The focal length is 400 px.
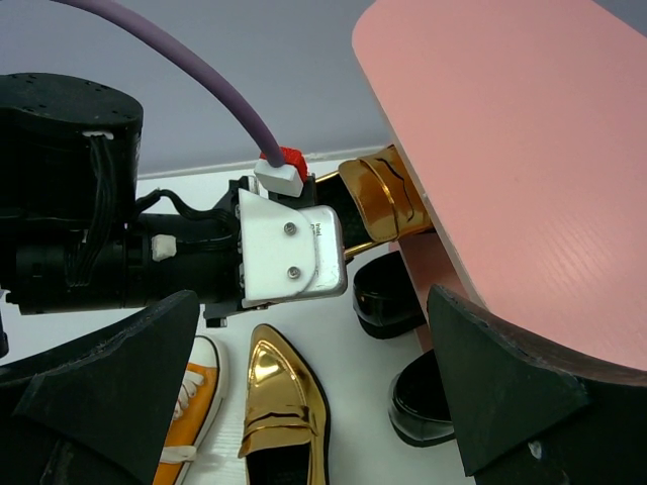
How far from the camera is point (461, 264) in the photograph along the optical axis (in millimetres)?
196

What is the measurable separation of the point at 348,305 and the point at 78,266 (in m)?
0.44

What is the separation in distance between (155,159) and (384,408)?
670mm

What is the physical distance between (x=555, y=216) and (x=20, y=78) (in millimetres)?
250

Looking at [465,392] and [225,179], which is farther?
[225,179]

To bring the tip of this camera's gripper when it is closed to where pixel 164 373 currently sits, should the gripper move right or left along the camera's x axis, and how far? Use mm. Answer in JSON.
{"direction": "left", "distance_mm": 43}

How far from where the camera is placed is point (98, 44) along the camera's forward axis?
621mm

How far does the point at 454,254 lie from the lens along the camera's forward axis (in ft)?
0.67

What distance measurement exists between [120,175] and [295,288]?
0.09 metres

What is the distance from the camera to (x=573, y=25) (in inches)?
10.77

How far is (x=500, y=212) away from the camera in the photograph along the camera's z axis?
0.673 feet

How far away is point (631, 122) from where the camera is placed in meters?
0.22

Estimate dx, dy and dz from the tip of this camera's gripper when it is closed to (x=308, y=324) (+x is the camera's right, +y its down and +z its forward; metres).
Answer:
(-0.019, 0.098, 0.441)

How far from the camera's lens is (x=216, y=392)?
533 mm

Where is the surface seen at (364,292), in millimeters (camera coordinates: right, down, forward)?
(45, 55, 465)

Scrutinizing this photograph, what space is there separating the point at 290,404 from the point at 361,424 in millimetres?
98

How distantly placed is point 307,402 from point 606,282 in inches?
14.98

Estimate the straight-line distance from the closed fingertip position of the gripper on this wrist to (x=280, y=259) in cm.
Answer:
3.4

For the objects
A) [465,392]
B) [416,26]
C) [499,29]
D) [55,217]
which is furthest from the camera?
[416,26]

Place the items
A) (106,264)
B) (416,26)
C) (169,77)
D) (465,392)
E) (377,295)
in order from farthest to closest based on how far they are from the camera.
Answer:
(169,77), (377,295), (416,26), (106,264), (465,392)

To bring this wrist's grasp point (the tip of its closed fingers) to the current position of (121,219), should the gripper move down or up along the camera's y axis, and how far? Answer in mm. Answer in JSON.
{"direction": "up", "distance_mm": 32}

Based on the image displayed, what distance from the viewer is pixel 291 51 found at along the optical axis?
0.61 metres

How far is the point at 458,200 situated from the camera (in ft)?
0.70

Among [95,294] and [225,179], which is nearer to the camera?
[95,294]

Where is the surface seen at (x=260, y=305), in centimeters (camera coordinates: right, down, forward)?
(-3.6, 3.3, 21.9)

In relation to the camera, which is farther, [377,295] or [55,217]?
[377,295]

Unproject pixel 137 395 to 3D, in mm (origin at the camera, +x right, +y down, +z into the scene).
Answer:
(-48, 39, 102)
